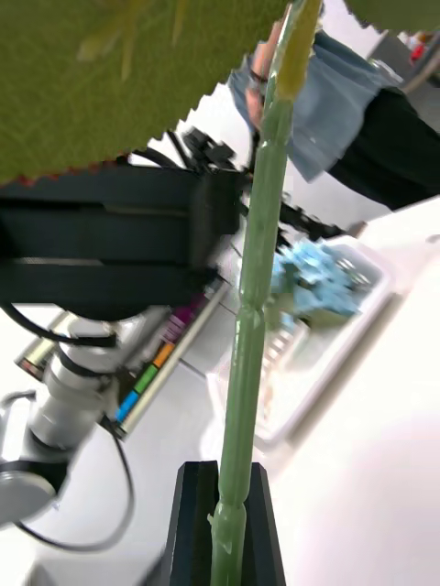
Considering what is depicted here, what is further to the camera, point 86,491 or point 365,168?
point 86,491

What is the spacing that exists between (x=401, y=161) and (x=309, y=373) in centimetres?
104.3

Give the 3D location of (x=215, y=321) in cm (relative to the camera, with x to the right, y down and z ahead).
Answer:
(0.4, 18.6, 242.9)

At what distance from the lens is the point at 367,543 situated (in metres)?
0.35

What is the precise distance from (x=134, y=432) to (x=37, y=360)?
2.977 ft

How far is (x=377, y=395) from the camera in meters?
0.47

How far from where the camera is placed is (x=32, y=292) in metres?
0.16

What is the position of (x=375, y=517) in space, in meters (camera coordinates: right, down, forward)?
(0.160, 0.224, 0.356)

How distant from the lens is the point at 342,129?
1290 millimetres

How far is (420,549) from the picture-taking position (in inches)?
11.82

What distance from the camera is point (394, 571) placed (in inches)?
12.08

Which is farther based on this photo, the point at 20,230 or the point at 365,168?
the point at 365,168

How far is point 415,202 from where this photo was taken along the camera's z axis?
4.608ft

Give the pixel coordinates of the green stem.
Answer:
(248, 348)

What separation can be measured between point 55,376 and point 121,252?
24.9 centimetres

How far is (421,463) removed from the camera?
35.0cm

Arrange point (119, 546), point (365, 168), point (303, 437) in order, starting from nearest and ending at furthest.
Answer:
point (303, 437), point (365, 168), point (119, 546)

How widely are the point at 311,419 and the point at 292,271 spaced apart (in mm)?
248
